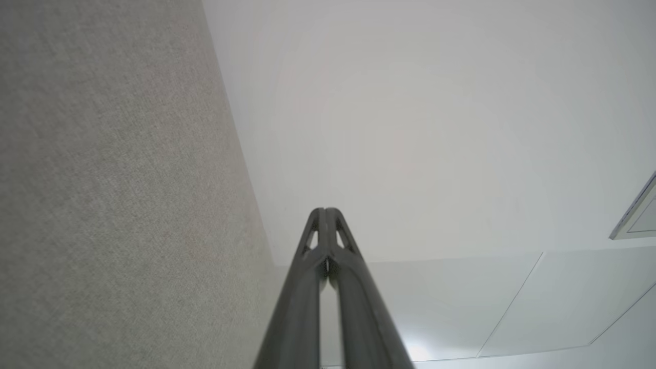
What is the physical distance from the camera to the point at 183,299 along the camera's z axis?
0.229 m

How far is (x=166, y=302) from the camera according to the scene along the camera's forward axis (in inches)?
8.14

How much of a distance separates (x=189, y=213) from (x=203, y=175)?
0.049 m

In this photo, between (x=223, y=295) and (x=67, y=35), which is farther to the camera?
(x=223, y=295)

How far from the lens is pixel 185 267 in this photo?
233mm

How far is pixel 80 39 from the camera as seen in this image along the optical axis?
0.147 metres

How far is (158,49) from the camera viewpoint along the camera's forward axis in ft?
0.719

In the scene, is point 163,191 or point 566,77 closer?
point 163,191

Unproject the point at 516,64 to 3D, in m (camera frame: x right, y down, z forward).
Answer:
(0.338, -0.194, 0.440)

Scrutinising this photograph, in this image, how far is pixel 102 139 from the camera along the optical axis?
15.9 cm

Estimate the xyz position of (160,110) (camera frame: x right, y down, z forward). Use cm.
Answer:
(-14.1, -5.4, 21.5)

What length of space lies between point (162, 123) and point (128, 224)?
0.291 feet

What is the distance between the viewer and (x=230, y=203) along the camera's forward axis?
1.132 ft

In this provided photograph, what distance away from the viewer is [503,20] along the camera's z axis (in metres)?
0.415

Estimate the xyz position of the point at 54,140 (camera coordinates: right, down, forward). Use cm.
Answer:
(-14.5, -1.8, 13.1)

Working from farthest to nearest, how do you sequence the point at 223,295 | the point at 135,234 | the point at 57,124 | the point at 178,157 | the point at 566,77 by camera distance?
the point at 566,77 → the point at 223,295 → the point at 178,157 → the point at 135,234 → the point at 57,124

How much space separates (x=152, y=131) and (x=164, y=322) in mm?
156

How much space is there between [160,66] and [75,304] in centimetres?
18.8

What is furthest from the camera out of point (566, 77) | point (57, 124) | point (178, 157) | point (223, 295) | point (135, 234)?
point (566, 77)

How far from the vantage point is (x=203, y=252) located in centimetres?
26.4

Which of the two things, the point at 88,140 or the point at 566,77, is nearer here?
the point at 88,140

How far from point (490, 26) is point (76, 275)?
1.943 ft

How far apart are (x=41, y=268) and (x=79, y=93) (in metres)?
0.099
